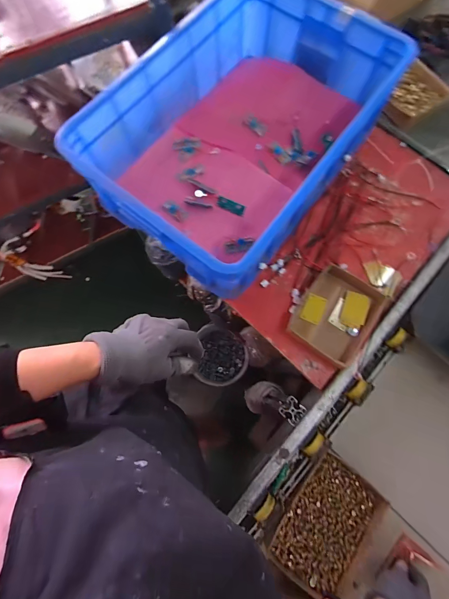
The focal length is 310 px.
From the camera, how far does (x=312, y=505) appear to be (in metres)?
0.632

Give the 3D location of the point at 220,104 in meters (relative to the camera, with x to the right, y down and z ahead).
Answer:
(-0.010, -0.497, 0.747)

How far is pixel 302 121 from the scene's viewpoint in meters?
0.731

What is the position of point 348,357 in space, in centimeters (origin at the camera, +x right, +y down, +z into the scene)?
(24.4, 11.1, 61.4)

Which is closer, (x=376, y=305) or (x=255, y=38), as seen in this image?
(x=376, y=305)

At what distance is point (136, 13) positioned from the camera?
0.637m

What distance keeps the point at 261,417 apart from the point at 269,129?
2.938ft

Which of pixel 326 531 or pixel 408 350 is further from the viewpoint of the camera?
pixel 408 350

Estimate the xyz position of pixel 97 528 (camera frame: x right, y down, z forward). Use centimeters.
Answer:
(-6.6, 11.9, 16.8)

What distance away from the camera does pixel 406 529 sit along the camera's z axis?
649 mm

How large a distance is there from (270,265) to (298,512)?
48.7cm

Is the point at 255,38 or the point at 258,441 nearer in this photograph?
the point at 255,38

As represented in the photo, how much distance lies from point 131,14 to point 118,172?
0.340m

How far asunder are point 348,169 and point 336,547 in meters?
0.793

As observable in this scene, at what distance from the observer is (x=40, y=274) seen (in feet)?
4.311

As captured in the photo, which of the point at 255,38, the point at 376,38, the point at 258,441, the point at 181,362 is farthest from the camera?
the point at 258,441

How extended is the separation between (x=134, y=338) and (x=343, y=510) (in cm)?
58.4

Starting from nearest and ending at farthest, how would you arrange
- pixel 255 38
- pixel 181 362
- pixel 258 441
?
pixel 181 362 → pixel 255 38 → pixel 258 441

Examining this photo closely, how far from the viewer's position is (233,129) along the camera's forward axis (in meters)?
0.752

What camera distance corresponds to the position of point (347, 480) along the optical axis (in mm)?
649

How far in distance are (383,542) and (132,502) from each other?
0.729 metres

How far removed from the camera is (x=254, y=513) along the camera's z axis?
0.595 meters

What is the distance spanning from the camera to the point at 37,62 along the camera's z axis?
2.101 feet
